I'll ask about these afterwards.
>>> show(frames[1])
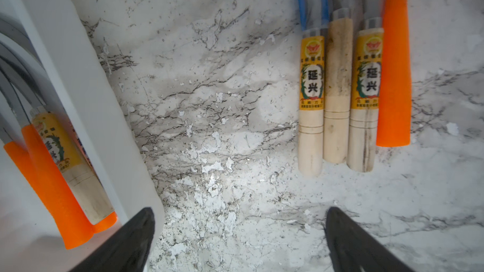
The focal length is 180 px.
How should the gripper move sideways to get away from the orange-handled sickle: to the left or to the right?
left
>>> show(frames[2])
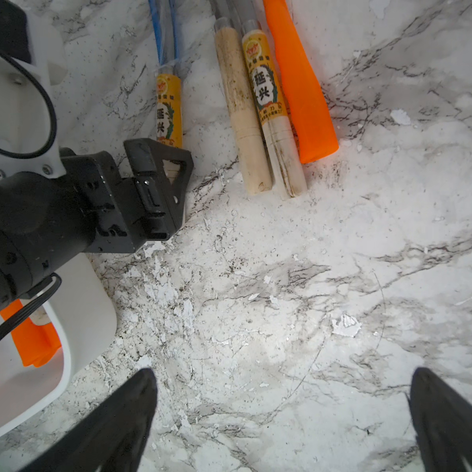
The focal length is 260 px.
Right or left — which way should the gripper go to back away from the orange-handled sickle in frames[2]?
left
